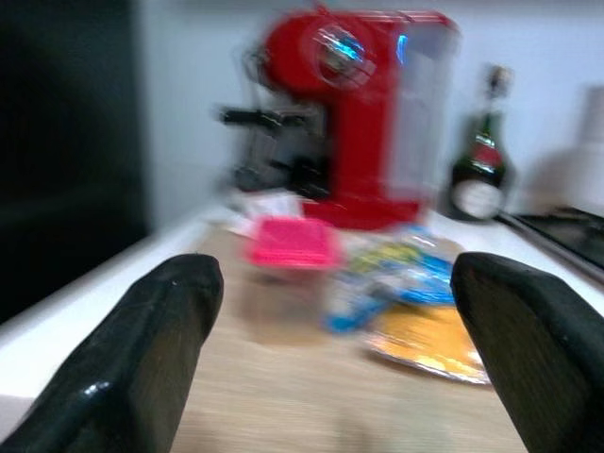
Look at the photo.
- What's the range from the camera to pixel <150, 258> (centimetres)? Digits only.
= 39.0
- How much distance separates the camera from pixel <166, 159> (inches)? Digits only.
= 31.4
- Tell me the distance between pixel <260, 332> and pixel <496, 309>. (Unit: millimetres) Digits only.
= 208
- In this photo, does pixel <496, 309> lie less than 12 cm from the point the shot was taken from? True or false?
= true
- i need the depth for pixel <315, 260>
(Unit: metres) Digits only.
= 0.240
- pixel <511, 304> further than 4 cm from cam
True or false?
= true
